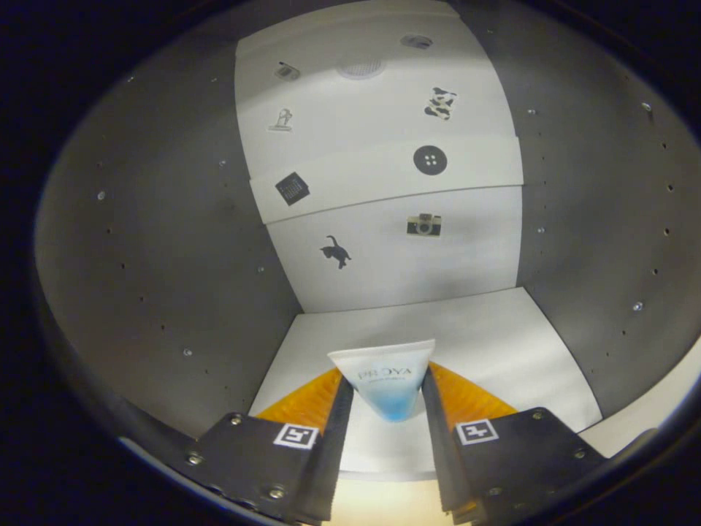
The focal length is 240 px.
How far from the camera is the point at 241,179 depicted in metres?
0.26

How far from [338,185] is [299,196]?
0.167 ft

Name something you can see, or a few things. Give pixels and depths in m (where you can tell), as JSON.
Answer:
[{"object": "white shelf", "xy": [369, 178], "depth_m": 0.263}, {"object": "white back wall", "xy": [390, 269], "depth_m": 0.315}, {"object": "white tube", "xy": [382, 369]}]

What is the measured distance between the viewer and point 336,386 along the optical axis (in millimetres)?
114

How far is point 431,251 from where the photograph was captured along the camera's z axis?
293mm

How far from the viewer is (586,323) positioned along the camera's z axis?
0.405 feet

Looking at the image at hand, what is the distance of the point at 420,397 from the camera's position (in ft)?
0.56

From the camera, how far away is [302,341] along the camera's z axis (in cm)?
28.9

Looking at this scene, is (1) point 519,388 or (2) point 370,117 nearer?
(1) point 519,388

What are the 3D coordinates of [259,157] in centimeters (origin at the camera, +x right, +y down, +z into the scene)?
(-12.2, -15.4, 26.5)

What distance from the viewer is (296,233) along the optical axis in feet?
1.01

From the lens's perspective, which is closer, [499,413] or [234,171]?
[499,413]

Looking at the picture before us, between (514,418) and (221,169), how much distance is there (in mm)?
327

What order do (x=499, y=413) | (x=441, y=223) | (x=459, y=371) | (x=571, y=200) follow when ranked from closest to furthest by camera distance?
(x=499, y=413)
(x=571, y=200)
(x=459, y=371)
(x=441, y=223)

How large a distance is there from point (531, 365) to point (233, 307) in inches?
11.98

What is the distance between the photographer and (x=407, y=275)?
31.4 centimetres

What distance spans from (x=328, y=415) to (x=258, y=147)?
0.32 meters

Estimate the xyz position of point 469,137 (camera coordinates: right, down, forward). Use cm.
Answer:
(13.0, -17.1, 21.8)
